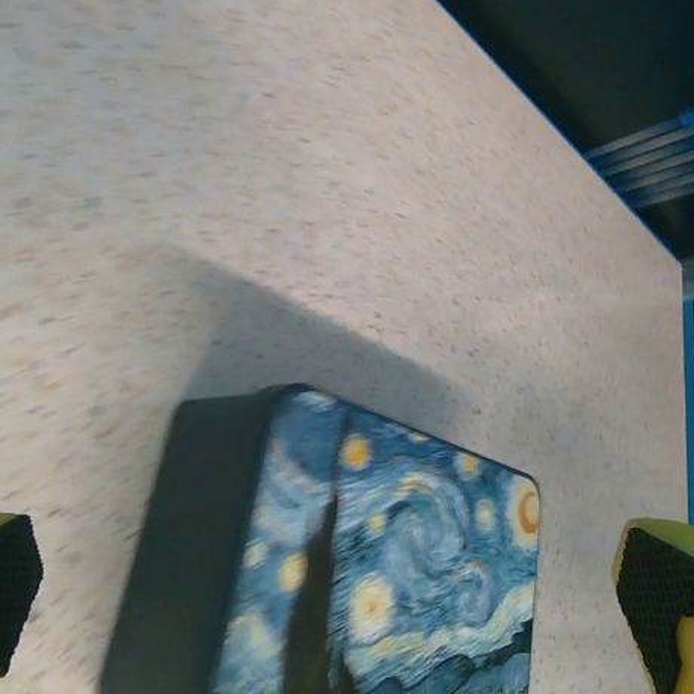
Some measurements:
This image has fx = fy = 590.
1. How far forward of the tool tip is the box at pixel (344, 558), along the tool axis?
0.077m
